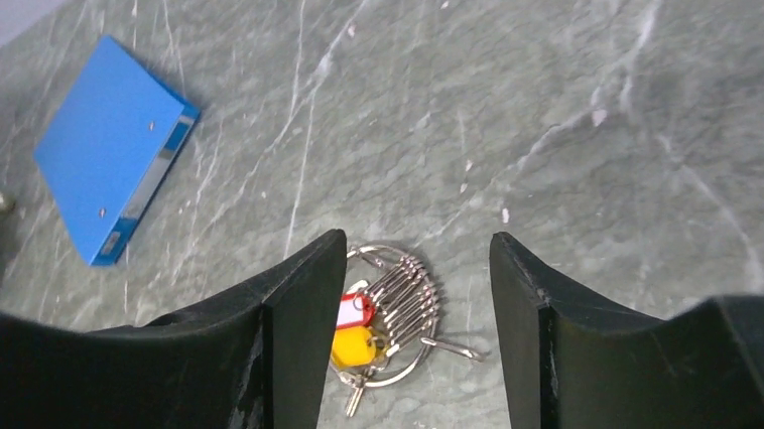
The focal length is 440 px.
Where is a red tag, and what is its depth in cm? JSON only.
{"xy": [354, 308], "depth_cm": 26.9}
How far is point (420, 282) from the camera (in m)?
0.261
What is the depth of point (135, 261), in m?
0.375
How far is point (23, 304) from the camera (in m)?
0.432
